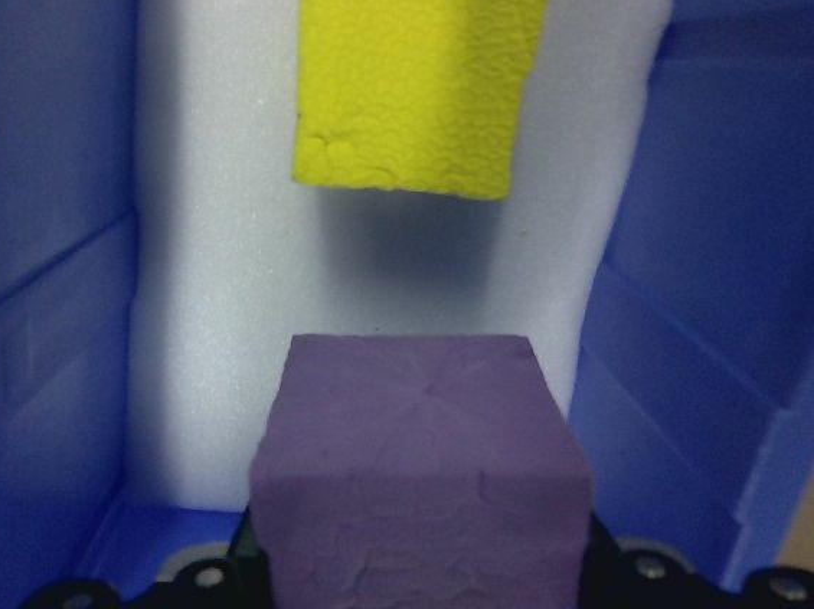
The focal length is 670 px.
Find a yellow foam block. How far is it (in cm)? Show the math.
Location: (418, 32)
Edge pixels: (299, 54), (526, 74)
Span in the image = √((526 − 299)² + (74 − 54)²) = 228 px
Actual span ≈ 5.6 cm
Distance = focal length × actual span / span in the image = 670 × 5.6 / 228 = 16.5 cm
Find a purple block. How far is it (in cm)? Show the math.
Location: (421, 475)
Edge pixels: (251, 472), (588, 472)
Span in the image = 588 − 251 = 337 px
Actual span ≈ 5.5 cm
Distance = focal length × actual span / span in the image = 670 × 5.5 / 337 = 10.9 cm
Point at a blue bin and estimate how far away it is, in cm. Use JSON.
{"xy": [15, 10], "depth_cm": 14.6}
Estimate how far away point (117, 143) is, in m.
0.217
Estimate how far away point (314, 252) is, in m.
0.246
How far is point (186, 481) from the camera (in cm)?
27.3
